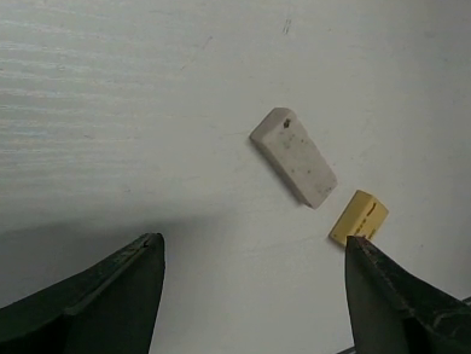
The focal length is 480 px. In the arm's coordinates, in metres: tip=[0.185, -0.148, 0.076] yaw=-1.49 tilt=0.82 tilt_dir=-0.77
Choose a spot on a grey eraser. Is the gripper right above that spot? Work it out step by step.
Grey eraser: pixel (280, 138)
Going straight down, the gripper lands at: (158, 185)
Offset right in the picture ≈ 0.055 m
Offset up in the picture ≈ 0.014 m
Picture right, in the arm's axes = (cos(yaw), sin(yaw)) = (cos(-1.49), sin(-1.49)) = (0.081, -0.997)
Picture up, in the arm's axes = (-sin(yaw), cos(yaw)) = (0.997, 0.081)
Move = offset right × picture right + offset up × picture up = 0.055 × (0.081, -0.997) + 0.014 × (0.997, 0.081) = (0.018, -0.054) m
New position = tip + move = (0.185, -0.148) + (0.018, -0.054) = (0.203, -0.202) m
Distance to move = √(0.018² + (-0.054)²) = 0.057 m
Lined up (within 0.02 m)? 0.057 ≥ 0.02, so no
